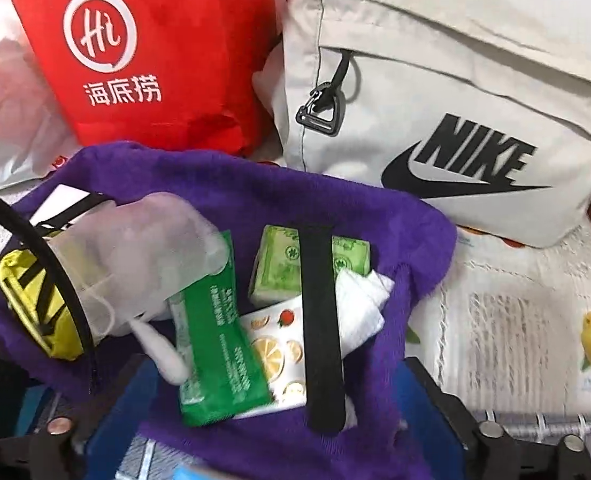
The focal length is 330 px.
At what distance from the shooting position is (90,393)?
0.15 metres

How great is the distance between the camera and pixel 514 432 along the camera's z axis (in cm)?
15.0

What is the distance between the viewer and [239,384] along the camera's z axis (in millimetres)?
174

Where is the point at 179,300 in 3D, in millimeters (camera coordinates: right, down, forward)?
(-74, 38, 200)

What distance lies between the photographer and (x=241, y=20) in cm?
21.3

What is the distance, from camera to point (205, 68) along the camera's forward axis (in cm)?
22.2

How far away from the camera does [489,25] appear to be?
0.18 meters

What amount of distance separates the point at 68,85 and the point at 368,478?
40.3cm

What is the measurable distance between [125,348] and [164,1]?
24.9 cm

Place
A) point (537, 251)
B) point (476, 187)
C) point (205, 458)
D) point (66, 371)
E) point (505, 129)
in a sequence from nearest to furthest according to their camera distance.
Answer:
1. point (205, 458)
2. point (66, 371)
3. point (505, 129)
4. point (476, 187)
5. point (537, 251)

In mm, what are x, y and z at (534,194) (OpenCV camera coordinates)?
(194, -41, 214)

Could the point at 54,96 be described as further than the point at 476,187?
Yes

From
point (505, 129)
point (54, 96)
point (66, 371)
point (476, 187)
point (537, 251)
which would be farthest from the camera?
point (54, 96)

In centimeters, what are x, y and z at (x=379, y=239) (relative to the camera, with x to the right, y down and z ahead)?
(5.9, -0.1, 22.8)

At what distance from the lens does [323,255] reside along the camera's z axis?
0.686 feet

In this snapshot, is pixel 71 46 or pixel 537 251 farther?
pixel 537 251

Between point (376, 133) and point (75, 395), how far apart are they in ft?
0.86

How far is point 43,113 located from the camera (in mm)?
286

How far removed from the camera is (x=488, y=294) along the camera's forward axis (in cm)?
22.9

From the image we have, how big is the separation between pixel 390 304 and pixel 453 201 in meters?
0.10

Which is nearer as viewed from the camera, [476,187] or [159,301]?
[159,301]

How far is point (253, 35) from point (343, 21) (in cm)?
8.3

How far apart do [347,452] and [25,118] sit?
17.37 inches
